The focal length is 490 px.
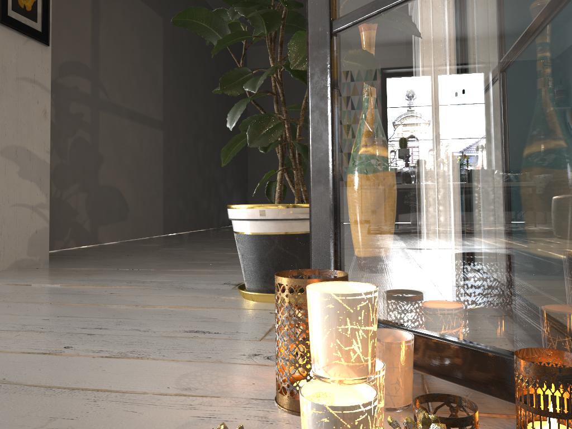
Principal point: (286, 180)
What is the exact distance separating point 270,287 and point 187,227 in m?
4.36

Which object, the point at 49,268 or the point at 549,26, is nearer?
the point at 549,26

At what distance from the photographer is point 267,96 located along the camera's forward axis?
8.31 m

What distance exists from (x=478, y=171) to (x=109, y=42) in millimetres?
4012

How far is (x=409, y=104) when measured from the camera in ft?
2.82

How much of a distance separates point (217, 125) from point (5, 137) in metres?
4.46

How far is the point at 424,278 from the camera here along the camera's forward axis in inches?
32.5

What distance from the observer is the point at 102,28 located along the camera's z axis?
4054mm

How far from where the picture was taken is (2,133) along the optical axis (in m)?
2.38

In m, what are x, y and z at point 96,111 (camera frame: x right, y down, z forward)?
(-1.51, -0.55, 3.94)

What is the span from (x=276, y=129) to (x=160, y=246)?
2.48 m

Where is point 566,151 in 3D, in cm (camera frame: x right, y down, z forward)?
(36, -4, 64)

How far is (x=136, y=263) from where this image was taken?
2580 millimetres

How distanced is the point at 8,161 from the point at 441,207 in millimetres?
2275

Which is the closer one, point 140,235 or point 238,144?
point 238,144

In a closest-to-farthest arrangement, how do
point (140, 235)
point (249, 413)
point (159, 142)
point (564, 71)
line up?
point (564, 71)
point (249, 413)
point (140, 235)
point (159, 142)

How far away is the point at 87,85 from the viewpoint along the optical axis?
3826mm

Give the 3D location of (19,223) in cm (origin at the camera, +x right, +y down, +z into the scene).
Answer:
(-133, 21, 247)

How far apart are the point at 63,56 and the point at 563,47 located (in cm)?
358

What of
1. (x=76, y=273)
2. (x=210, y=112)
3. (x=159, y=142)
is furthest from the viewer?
(x=210, y=112)

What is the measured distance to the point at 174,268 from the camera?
231 centimetres

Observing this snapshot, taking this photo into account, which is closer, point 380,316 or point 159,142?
point 380,316

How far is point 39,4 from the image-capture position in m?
2.64
